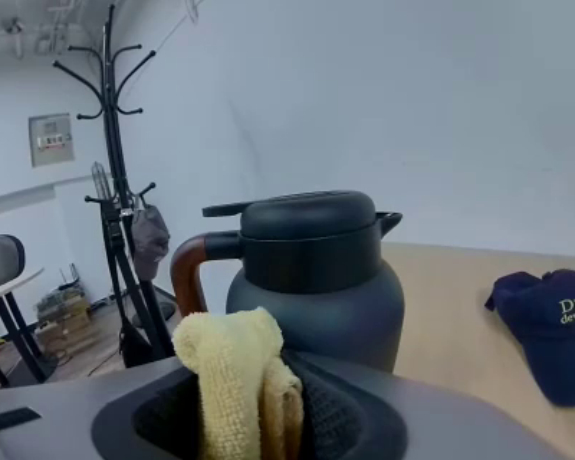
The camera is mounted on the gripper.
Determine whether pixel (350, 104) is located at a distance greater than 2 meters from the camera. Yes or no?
no

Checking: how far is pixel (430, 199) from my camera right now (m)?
The depth is 0.670 meters.

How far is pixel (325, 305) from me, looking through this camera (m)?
Close to 0.115 meters.

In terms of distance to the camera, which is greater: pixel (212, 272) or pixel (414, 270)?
Pixel (212, 272) is farther.

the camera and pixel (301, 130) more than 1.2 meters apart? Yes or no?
no

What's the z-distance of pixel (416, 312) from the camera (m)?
Roughly 0.359 meters.

